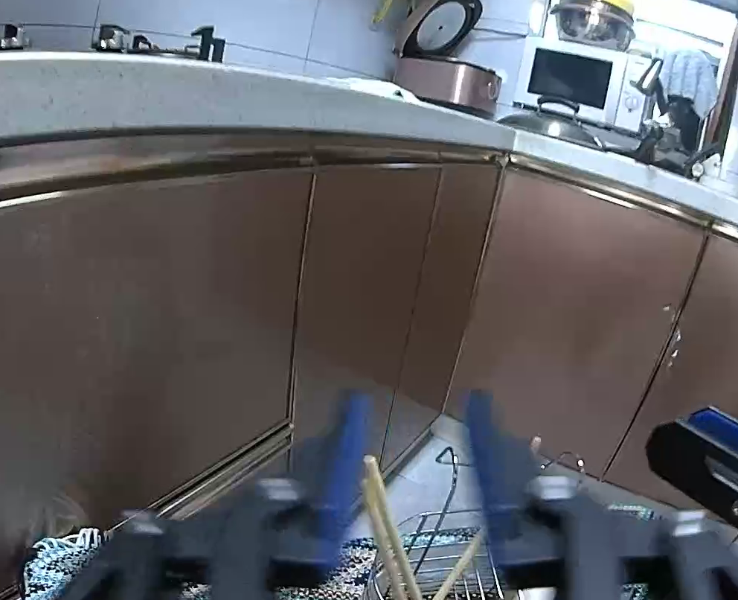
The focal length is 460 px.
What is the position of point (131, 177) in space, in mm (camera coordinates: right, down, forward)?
(-158, -78, 263)

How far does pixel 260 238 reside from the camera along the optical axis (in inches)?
15.51

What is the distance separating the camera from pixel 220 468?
1.483 feet

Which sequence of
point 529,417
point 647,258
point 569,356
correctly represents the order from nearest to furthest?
point 647,258
point 569,356
point 529,417

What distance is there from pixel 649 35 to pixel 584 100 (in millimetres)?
385

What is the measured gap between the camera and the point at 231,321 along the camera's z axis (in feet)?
1.312

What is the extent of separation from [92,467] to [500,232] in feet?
2.821

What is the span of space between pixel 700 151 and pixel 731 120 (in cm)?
26.9

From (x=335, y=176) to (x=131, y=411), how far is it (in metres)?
0.294

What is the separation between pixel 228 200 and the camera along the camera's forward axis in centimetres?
34.5

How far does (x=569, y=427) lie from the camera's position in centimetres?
96.2

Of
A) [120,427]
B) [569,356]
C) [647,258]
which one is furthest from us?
[569,356]

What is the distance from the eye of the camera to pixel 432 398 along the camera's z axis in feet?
3.380

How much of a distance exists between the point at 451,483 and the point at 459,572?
869 mm

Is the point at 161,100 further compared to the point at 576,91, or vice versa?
the point at 576,91

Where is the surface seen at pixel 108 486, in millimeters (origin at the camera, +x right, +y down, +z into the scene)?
(-227, 160, 324)

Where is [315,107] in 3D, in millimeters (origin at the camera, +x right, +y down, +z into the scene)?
(-50, -167, 373)

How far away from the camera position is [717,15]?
95.3 centimetres

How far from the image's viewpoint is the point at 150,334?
32.5cm

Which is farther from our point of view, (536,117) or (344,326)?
(536,117)

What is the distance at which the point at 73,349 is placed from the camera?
267 millimetres

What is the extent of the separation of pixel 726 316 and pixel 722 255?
12.6 centimetres

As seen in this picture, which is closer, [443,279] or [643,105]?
[443,279]
